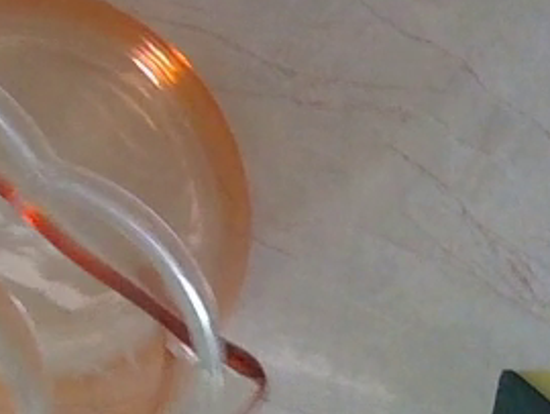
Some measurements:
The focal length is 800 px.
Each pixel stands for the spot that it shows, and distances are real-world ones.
What is the direct line distance between the point at (223, 107) and the point at (422, 359)?
approx 7.7 centimetres
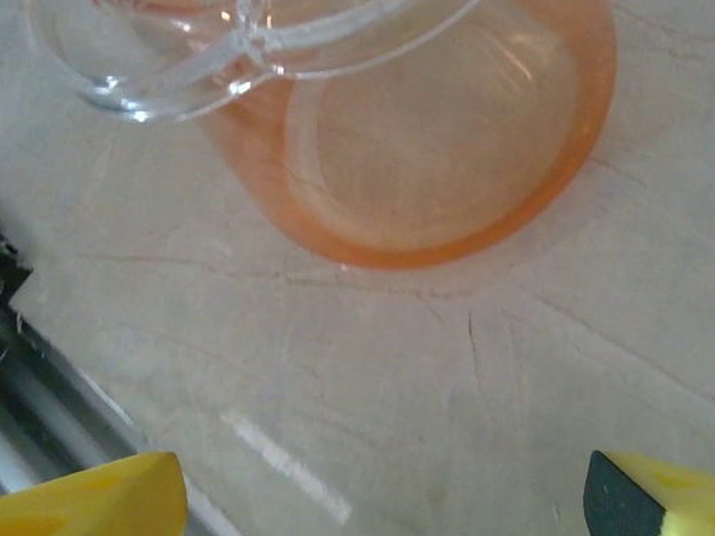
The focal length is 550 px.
What is the direct line distance between the point at (628, 410) and the point at (701, 400)?
approx 1.5 centimetres
